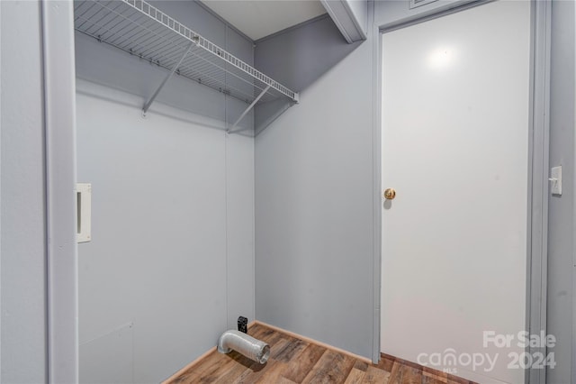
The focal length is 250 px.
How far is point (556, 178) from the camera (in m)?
1.076
